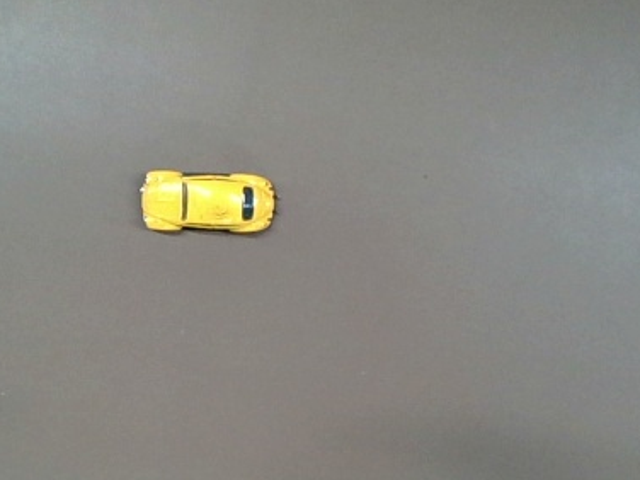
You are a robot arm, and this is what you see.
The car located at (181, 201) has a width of 4.3 cm.
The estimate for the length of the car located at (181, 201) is 10.6 cm.
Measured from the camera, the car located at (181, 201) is 51.9 cm away.
